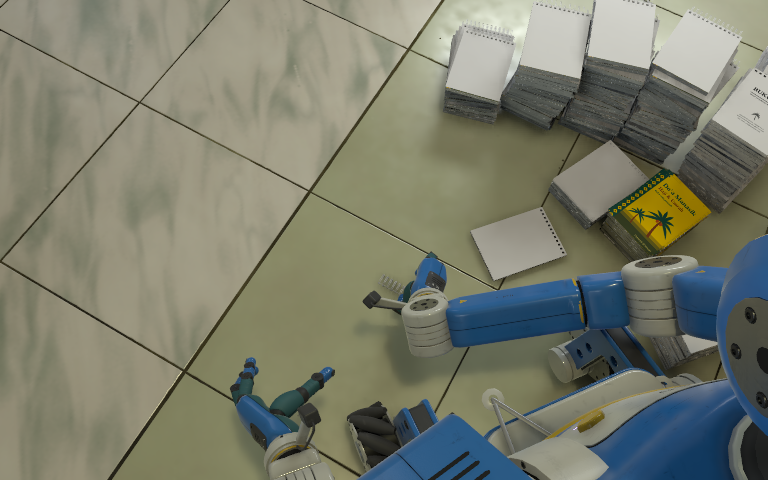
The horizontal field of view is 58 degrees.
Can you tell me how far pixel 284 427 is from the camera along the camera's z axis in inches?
33.23

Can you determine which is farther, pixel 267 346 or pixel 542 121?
pixel 542 121

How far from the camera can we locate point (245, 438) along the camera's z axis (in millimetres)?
1120

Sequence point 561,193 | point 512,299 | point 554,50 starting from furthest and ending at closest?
point 561,193
point 554,50
point 512,299

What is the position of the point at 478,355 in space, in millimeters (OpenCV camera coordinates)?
(164, 201, 1195)

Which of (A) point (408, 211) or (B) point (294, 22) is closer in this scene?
(A) point (408, 211)

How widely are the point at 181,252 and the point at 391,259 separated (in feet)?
1.254

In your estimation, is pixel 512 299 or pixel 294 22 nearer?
pixel 512 299

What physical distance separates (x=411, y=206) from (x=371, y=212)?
0.077 meters

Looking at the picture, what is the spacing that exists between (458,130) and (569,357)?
1.697 feet

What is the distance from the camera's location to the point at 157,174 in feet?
4.312

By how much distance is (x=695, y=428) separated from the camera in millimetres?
489

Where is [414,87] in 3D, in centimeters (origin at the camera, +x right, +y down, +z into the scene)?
(6.3, -31.6, 142.6)

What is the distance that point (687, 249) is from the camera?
1.298 meters

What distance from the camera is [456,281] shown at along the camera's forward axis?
1250 mm

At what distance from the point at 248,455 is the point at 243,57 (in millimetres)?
803

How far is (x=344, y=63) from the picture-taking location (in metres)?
1.444

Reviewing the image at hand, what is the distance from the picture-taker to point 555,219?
1.312m

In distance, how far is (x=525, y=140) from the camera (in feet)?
4.540

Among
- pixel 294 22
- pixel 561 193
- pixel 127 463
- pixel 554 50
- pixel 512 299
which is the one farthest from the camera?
pixel 294 22

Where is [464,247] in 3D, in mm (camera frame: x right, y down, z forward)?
(150, 14, 1279)

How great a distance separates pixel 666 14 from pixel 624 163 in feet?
1.502

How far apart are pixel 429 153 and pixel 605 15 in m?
0.404
